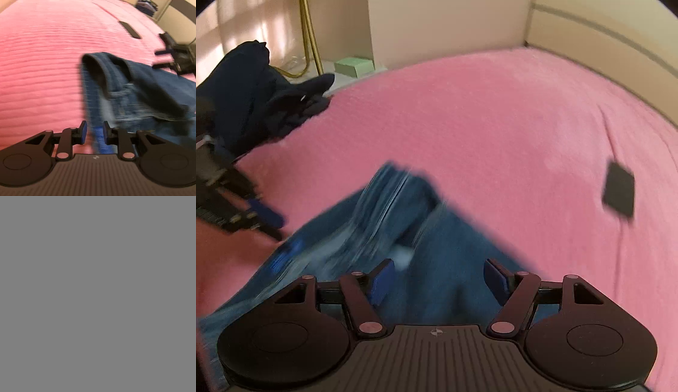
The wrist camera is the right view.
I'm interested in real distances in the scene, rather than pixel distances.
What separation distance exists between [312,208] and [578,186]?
377mm

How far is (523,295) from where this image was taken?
0.075m

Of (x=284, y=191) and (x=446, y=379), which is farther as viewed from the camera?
(x=284, y=191)

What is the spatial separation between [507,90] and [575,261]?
44.5 cm

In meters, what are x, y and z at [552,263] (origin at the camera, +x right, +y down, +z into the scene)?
(0.130, 0.058, 0.215)

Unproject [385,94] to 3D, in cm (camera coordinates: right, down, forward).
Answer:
(-10.9, -26.8, 46.1)

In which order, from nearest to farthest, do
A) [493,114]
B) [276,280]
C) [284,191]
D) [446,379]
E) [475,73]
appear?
[446,379] < [276,280] < [284,191] < [493,114] < [475,73]

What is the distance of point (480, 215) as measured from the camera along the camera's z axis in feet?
0.836

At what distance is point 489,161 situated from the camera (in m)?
0.313

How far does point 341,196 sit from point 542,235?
9.98 inches

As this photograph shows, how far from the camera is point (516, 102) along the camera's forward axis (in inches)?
17.20

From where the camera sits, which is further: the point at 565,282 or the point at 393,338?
the point at 565,282

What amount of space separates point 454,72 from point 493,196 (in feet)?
1.538

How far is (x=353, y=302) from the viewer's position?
7.2cm

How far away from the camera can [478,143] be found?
339 mm

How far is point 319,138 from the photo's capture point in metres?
0.362

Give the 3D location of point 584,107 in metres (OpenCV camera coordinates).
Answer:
(0.412, -0.283, 0.460)

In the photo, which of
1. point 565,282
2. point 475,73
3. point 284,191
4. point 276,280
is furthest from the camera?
point 475,73

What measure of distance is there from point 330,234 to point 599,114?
67.9 cm

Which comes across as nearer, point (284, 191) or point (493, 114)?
point (284, 191)

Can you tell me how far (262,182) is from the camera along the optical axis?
0.304m

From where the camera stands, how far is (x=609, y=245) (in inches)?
8.78

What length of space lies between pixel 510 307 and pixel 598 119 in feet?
1.969
